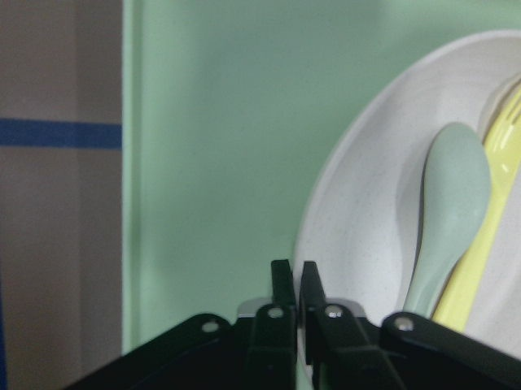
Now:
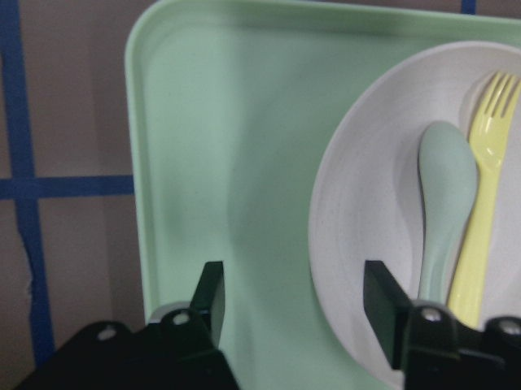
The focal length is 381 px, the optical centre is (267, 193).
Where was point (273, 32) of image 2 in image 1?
out of view
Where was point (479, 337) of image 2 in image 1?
on the gripper
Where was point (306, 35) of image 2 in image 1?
out of view
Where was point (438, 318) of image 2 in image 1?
on the gripper
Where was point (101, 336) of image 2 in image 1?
on the gripper
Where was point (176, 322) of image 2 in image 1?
on the gripper
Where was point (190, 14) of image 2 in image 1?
out of view
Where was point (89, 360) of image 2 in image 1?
on the gripper
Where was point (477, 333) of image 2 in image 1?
on the gripper
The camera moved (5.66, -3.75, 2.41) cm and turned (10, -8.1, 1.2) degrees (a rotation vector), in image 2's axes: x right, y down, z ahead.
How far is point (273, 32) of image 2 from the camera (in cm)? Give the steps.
Match in image 1: out of view, so can't triangulate
Estimated depth ≈ 20.1 cm
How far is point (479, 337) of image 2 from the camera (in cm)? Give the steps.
Match in image 1: it moves with the camera, so can't triangulate
Estimated depth ≈ 10.3 cm
